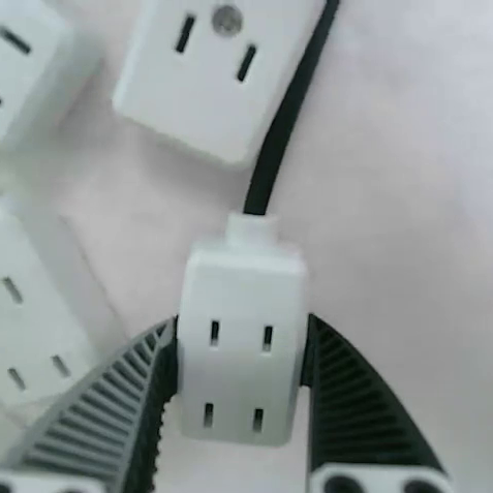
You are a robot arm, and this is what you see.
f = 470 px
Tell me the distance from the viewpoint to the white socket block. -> 10.0 centimetres
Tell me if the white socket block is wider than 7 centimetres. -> No
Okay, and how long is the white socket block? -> 5.3 centimetres
